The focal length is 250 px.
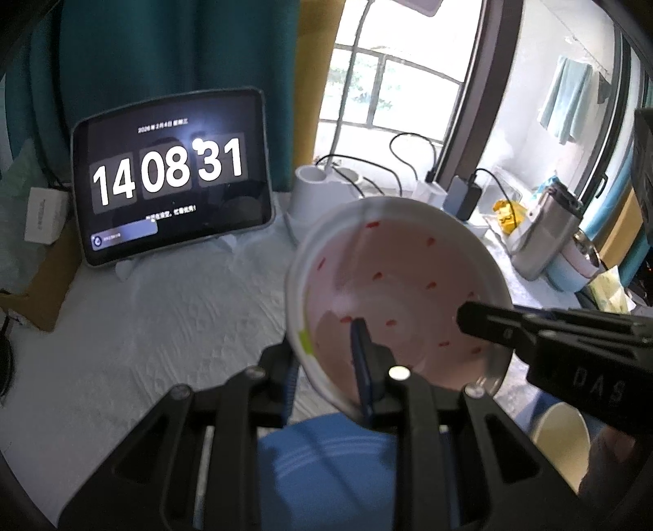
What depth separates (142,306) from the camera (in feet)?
0.65

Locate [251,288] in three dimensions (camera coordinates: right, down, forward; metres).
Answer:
(-0.073, 0.025, 0.243)

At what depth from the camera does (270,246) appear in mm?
289

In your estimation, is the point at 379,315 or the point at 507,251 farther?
the point at 507,251

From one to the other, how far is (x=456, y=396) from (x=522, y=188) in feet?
7.66

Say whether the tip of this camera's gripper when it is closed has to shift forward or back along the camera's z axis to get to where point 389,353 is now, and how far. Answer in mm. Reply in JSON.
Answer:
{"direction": "back", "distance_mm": 40}

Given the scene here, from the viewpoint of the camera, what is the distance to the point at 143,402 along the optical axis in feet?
0.46

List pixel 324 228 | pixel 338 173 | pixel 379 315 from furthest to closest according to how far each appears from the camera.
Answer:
pixel 338 173 > pixel 379 315 > pixel 324 228

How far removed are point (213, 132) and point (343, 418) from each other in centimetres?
29.7

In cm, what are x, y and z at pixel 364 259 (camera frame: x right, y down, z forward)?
(2.4, -0.2, 15.0)

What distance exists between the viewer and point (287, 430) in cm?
11.9

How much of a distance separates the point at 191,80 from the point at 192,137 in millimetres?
88

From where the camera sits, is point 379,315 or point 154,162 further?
point 154,162

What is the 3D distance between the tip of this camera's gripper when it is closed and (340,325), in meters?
0.02

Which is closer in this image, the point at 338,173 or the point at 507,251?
the point at 338,173

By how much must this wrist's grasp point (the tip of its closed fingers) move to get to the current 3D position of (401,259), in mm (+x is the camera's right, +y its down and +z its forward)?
(49, -37, 24)

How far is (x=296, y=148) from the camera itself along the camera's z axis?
31.6 centimetres

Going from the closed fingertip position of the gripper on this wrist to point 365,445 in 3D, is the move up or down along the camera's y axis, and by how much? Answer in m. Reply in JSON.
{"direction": "down", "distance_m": 0.091}

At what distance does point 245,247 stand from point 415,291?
0.654 feet

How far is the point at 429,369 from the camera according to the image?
0.419ft

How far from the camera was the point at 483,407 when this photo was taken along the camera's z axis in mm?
55

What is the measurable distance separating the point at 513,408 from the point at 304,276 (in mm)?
269

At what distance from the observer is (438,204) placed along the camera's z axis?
0.31 metres

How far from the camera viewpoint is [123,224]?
0.21 m

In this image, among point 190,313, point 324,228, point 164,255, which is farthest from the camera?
point 164,255

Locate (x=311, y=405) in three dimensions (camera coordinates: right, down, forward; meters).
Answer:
(-0.010, 0.111, 0.173)

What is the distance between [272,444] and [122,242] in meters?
0.25
